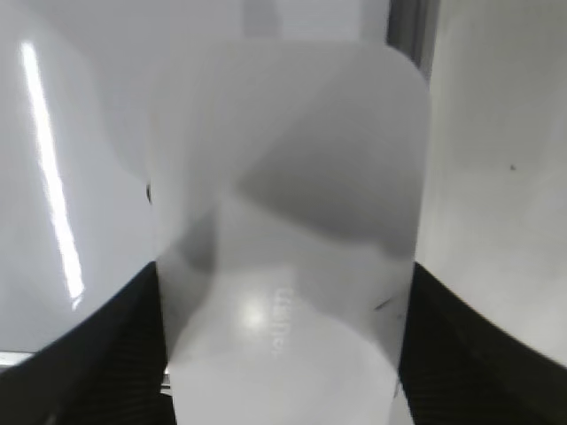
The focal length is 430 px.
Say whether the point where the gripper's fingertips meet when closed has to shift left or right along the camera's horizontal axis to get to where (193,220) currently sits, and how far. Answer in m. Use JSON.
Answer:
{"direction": "left", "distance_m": 0.020}

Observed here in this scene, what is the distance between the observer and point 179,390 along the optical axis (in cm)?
12.0

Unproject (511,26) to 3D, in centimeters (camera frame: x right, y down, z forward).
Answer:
(9.3, -7.0, 18.0)

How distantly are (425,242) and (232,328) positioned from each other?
14.2cm

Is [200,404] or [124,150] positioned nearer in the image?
[200,404]

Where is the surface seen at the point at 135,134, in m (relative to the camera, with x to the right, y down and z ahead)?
(-0.071, -0.030, 0.207)

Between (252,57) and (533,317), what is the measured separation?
0.22m

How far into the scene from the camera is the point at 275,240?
102mm

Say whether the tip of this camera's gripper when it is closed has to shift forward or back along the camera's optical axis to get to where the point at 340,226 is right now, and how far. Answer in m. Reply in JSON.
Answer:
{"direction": "back", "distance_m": 0.020}

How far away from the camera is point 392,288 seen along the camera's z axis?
0.11 metres

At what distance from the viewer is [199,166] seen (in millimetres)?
98

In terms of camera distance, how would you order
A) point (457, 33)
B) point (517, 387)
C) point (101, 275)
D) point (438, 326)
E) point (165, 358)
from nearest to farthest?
1. point (517, 387)
2. point (438, 326)
3. point (165, 358)
4. point (457, 33)
5. point (101, 275)

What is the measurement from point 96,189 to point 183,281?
13.7cm

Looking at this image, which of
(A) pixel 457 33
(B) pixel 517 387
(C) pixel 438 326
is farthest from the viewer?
(A) pixel 457 33

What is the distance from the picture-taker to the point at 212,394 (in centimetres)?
12.1

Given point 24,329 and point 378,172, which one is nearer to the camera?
point 378,172

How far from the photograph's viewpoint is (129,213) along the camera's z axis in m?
0.23

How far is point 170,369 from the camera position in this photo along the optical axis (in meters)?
0.12

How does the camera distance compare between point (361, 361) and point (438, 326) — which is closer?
point (438, 326)

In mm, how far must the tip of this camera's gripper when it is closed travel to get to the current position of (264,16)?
117

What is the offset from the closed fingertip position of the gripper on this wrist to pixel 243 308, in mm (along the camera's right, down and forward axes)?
(-9, 3, -13)

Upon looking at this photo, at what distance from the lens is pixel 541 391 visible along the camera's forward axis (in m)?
0.06

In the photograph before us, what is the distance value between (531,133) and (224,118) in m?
0.16

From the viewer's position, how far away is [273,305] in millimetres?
108

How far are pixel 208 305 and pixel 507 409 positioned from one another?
2.72 inches

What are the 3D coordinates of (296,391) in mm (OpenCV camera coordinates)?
(3, 54, 121)

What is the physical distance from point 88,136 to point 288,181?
0.491 feet
